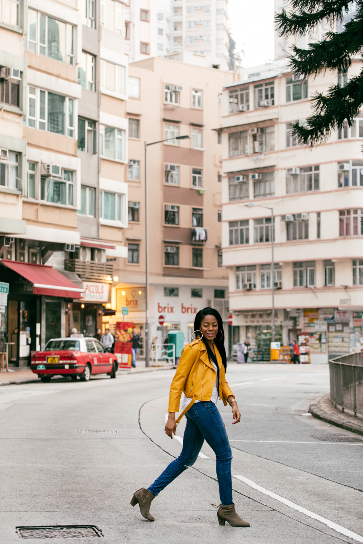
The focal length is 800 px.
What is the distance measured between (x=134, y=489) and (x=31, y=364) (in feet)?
63.9

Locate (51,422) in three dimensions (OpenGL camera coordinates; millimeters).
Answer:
(-2400, -2774, -14734)

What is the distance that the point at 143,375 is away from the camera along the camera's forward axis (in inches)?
1342

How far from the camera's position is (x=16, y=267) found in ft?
109

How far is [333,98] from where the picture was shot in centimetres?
1630

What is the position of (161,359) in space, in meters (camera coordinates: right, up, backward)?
(-1.21, -5.27, -48.16)

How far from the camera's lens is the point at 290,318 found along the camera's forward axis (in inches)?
2344

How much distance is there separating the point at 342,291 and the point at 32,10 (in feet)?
98.6

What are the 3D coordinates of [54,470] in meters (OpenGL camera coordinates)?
(-1.48, -2.32, -9.37)

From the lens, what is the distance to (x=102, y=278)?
41.0m

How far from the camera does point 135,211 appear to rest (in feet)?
203

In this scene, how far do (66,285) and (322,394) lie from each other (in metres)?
14.5

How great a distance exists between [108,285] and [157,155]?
78.8ft

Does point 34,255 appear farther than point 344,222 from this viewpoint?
No

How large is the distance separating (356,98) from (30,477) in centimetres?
1058

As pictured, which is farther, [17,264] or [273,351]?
[273,351]

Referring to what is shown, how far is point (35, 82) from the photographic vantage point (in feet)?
115

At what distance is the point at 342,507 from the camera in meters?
7.75

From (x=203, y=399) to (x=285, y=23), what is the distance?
11784 mm

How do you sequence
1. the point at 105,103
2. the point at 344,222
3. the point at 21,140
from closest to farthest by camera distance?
the point at 21,140 < the point at 105,103 < the point at 344,222

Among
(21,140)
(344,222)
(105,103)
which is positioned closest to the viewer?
(21,140)

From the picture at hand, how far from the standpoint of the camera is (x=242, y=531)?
21.5 ft

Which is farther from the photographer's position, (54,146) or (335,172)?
(335,172)
